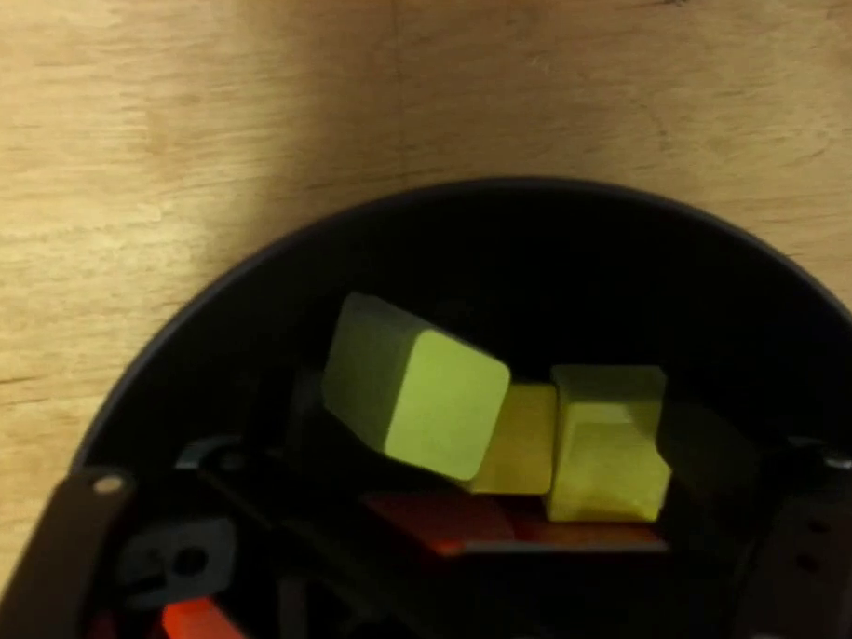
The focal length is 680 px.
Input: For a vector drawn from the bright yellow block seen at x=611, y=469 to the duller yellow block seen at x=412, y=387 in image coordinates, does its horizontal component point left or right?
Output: Left
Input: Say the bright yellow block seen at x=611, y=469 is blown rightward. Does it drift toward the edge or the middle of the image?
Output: The edge
